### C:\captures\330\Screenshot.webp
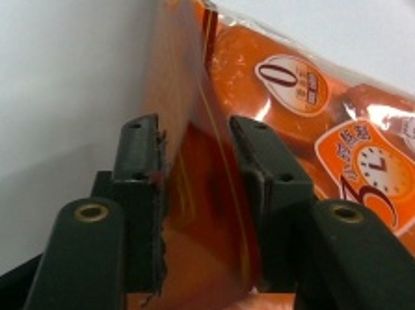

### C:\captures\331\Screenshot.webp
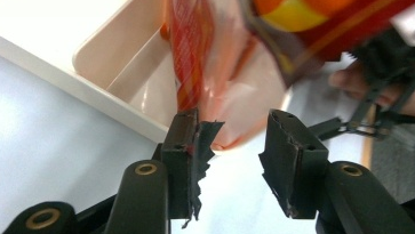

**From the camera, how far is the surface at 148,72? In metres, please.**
0.224

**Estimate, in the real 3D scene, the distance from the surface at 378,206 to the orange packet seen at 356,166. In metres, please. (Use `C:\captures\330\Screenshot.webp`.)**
0.019

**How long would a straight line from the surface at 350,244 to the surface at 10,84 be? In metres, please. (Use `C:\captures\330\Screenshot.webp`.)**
0.143

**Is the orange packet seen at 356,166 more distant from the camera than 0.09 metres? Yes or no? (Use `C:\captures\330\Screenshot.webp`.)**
Yes.

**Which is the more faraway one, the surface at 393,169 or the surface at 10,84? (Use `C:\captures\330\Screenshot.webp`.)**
surface at 393,169

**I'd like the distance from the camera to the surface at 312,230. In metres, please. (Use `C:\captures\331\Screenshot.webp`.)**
0.207

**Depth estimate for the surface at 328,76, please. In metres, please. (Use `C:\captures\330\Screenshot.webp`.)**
0.207

